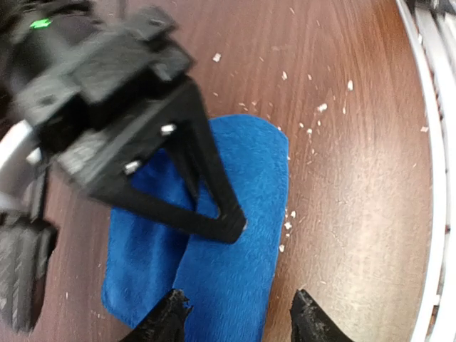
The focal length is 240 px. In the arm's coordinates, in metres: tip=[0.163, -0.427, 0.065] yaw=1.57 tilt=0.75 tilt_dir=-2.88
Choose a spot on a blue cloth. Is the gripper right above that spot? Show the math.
Blue cloth: pixel (225, 279)
Spot straight below the gripper: (244, 295)
Error right in the picture ≈ -0.009 m
Error up in the picture ≈ 0.008 m
Picture right, in the arm's axes = (cos(yaw), sin(yaw)) = (cos(1.57), sin(1.57)) = (0.001, 1.000)
Picture up, in the arm's axes = (-sin(yaw), cos(yaw)) = (-1.000, 0.001)
Move = error right · picture right + error up · picture up = -0.009 · (0.001, 1.000) + 0.008 · (-1.000, 0.001) = (-0.008, -0.009) m
New position = tip + move = (0.163, -0.427) + (-0.008, -0.009) = (0.155, -0.436) m
Length of the move = √((-0.008)² + (-0.009)²) = 0.012 m
Lined up (within 0.02 m)? 0.012 < 0.02, so yes
